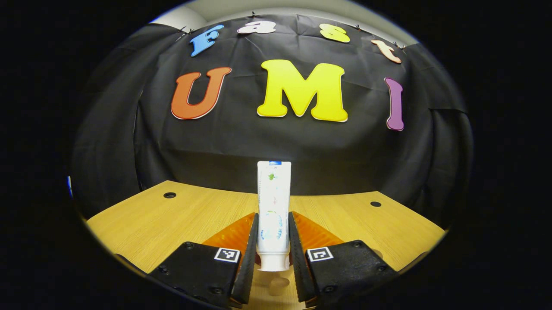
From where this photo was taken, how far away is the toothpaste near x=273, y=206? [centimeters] 12.1 centimeters
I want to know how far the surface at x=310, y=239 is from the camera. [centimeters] 8.5 centimeters
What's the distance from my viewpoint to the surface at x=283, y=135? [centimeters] 47.5 centimeters
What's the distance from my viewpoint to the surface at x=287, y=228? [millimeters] 110 millimeters
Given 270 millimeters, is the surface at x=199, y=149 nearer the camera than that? no
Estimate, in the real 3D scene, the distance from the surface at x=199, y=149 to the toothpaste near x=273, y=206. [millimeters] 470 millimeters
